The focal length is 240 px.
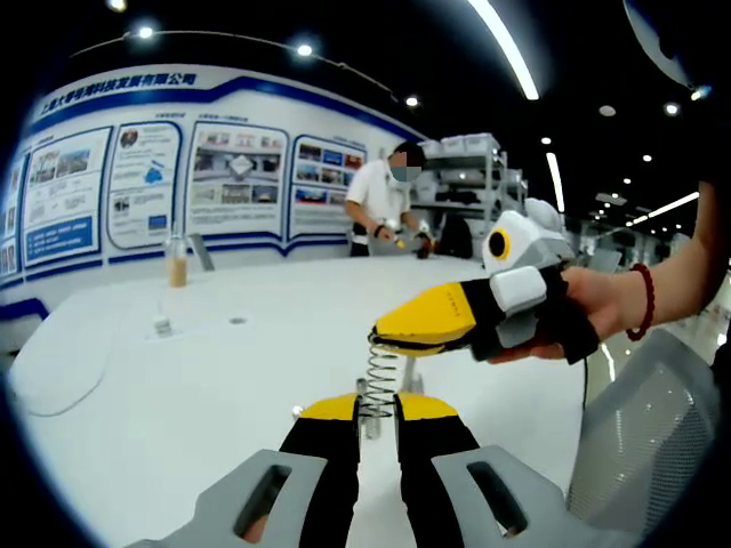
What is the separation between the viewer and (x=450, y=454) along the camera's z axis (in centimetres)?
5.4

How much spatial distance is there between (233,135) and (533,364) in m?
2.44

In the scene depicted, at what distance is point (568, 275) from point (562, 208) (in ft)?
17.87

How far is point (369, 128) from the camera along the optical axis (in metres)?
2.62

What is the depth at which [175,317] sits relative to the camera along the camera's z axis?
416mm

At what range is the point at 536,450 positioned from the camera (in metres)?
0.17

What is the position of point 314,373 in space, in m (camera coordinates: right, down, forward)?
(-0.081, 0.134, 0.321)

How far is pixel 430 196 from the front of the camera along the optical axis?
2.60m

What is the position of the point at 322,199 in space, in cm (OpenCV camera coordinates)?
(-52.3, -86.7, 246.5)

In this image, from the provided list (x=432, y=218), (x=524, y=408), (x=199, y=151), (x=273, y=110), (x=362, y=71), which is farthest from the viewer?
(x=432, y=218)

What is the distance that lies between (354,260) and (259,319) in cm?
89.6

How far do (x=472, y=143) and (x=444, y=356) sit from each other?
251.3 cm

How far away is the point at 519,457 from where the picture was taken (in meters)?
0.17

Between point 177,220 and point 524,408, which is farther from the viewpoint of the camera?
point 177,220

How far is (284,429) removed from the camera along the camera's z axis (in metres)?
0.21

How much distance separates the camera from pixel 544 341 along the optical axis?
0.473ft

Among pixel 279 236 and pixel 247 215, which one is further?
pixel 279 236
